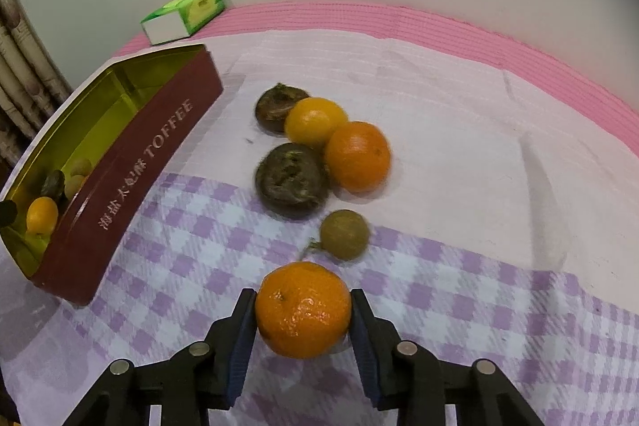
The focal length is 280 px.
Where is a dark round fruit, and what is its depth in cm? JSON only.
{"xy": [274, 105], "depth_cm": 17.4}
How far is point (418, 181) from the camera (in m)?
0.15
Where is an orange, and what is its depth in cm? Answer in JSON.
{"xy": [304, 305], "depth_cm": 9.4}
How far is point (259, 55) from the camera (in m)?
0.25
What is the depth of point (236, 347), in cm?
7.9
